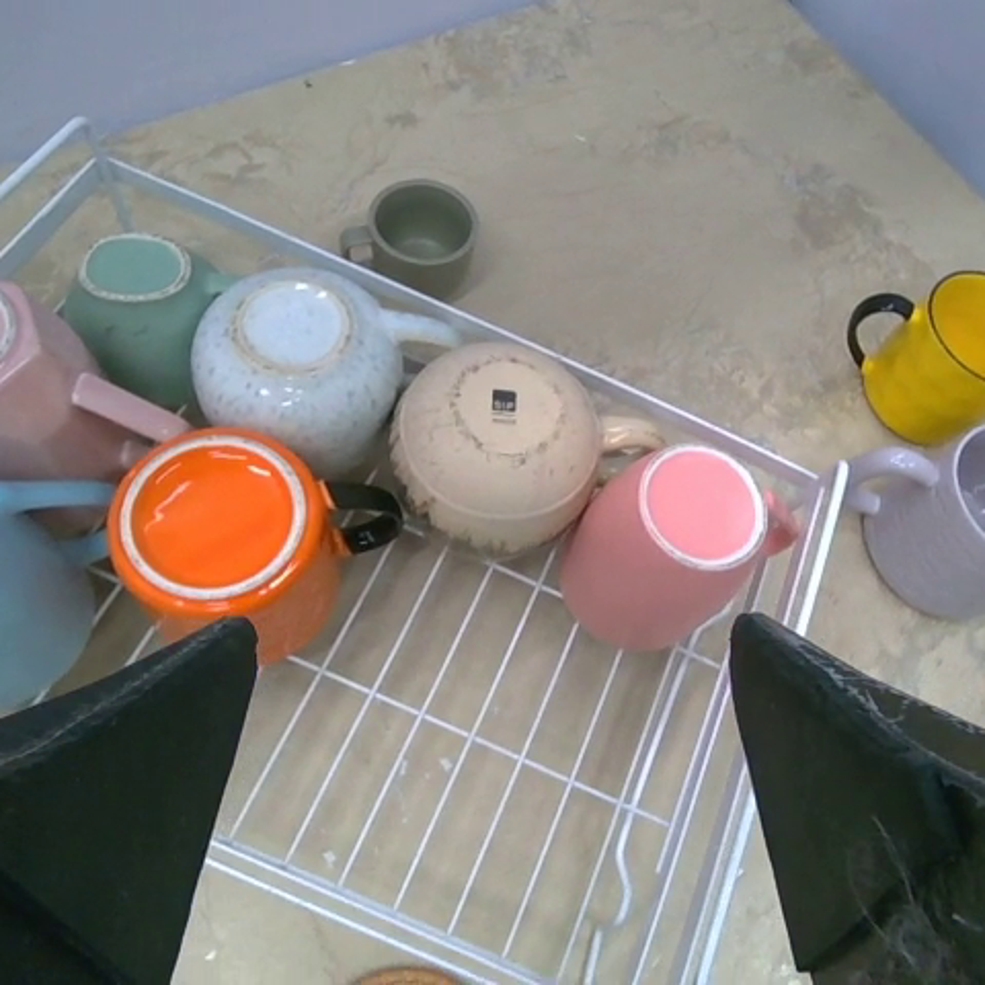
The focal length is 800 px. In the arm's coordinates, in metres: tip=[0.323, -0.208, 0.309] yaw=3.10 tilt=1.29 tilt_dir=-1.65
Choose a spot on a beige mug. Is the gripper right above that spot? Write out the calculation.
Beige mug: pixel (499, 440)
Spot straight below the gripper: (424, 796)
Offset right in the picture ≈ 0.019 m
Offset up in the picture ≈ 0.132 m
Picture right, in the arm's axes = (cos(yaw), sin(yaw)) = (cos(3.10), sin(3.10)) = (-0.999, 0.042)
Picture up, in the arm's axes = (-sin(yaw), cos(yaw)) = (-0.042, -0.999)
Move = offset right × picture right + offset up × picture up = 0.019 × (-0.999, 0.042) + 0.132 × (-0.042, -0.999) = (-0.025, -0.131) m
New position = tip + move = (0.323, -0.208) + (-0.025, -0.131) = (0.298, -0.339) m
Distance to move = √((-0.025)² + (-0.131)²) = 0.133 m
Lined up (within 0.02 m)? 0.133 ≥ 0.02, so no
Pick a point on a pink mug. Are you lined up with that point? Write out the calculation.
Pink mug: pixel (674, 534)
Spot straight below the gripper: (424, 796)
Offset right in the picture ≈ 0.089 m
Offset up in the picture ≈ 0.088 m
Picture right, in the arm's axes = (cos(yaw), sin(yaw)) = (cos(3.10), sin(3.10)) = (-0.999, 0.042)
Picture up, in the arm's axes = (-sin(yaw), cos(yaw)) = (-0.042, -0.999)
Move = offset right × picture right + offset up × picture up = 0.089 × (-0.999, 0.042) + 0.088 × (-0.042, -0.999) = (-0.093, -0.084) m
New position = tip + move = (0.323, -0.208) + (-0.093, -0.084) = (0.230, -0.292) m
Distance to move = √((-0.093)² + (-0.084)²) = 0.125 m
Lined up (within 0.02 m)? 0.125 ≥ 0.02, so no
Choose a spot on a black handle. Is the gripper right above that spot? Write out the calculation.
Black handle: pixel (883, 302)
Spot straight below the gripper: (424, 796)
Offset right in the picture ≈ 0.266 m
Offset up in the picture ≈ 0.289 m
Picture right, in the arm's axes = (cos(yaw), sin(yaw)) = (cos(3.10), sin(3.10)) = (-0.999, 0.042)
Picture up, in the arm's axes = (-sin(yaw), cos(yaw)) = (-0.042, -0.999)
Move = offset right × picture right + offset up × picture up = 0.266 × (-0.999, 0.042) + 0.289 × (-0.042, -0.999) = (-0.278, -0.278) m
New position = tip + move = (0.323, -0.208) + (-0.278, -0.278) = (0.045, -0.486) m
Distance to move = √((-0.278)² + (-0.278)²) = 0.393 m
Lined up (within 0.02 m)? 0.393 ≥ 0.02, so no
